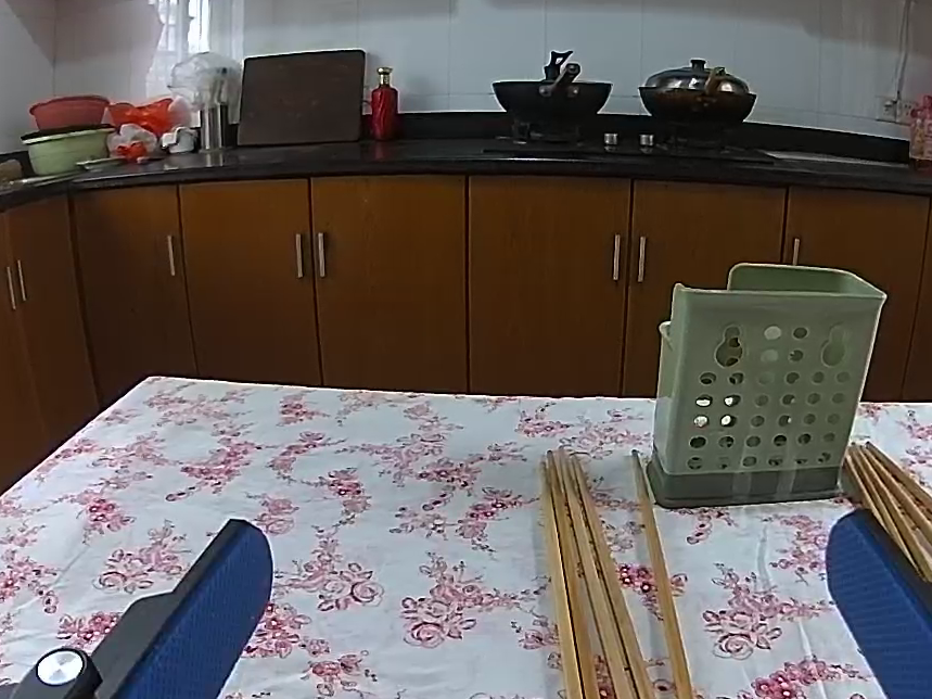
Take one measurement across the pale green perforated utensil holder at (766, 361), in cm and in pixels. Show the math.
Physical size ≈ 15.3 cm
Edge pixels: (757, 501), (777, 264)
Size in the image = √((777 - 757)² + (501 - 264)²) = 238 px
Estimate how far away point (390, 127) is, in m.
1.903
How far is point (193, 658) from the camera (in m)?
0.080
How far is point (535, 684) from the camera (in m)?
0.263
